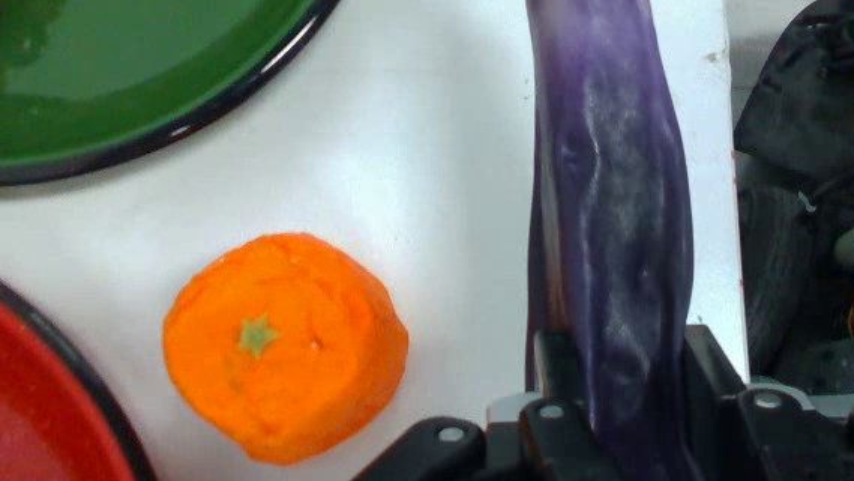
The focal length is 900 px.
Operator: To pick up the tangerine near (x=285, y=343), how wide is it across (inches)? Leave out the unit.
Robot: 2.4
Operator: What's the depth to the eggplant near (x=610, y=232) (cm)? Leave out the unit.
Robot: 18.4
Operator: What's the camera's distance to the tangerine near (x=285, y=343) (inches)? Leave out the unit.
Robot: 8.8
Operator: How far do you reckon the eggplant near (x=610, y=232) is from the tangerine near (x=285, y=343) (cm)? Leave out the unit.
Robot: 8.7
